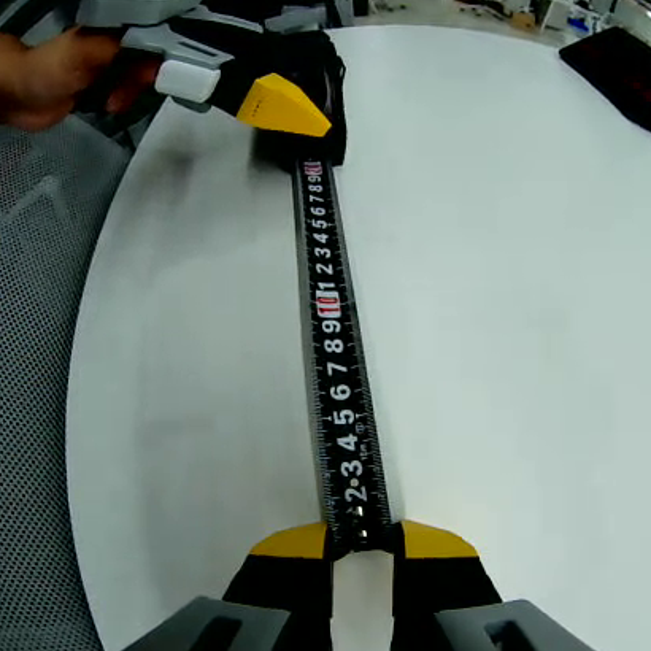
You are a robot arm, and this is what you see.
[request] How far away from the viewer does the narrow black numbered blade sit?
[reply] Around 4 inches
